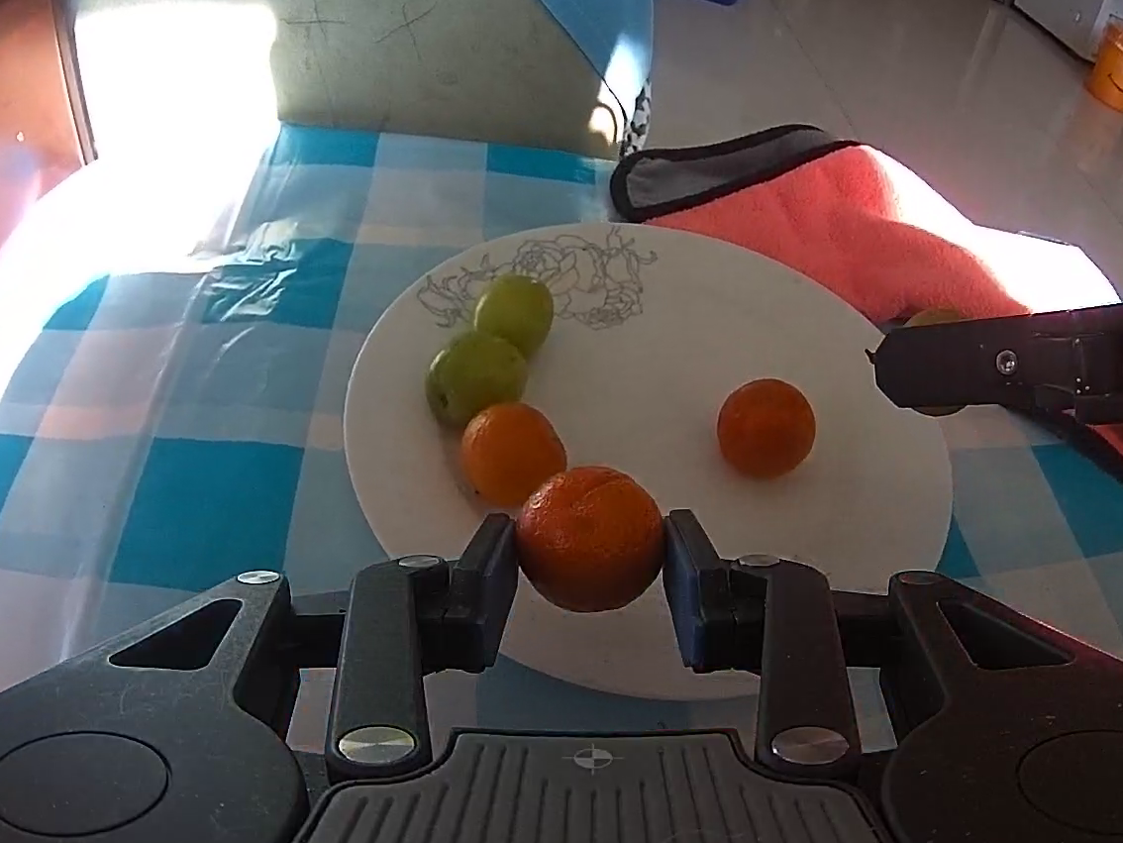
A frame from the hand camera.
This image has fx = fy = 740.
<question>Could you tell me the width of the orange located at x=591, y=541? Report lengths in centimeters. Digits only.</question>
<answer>2.7</answer>
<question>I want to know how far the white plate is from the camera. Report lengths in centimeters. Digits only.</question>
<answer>29.1</answer>
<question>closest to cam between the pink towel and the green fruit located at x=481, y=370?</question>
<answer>green fruit</answer>
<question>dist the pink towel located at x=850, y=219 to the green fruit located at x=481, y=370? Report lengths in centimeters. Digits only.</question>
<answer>20.9</answer>
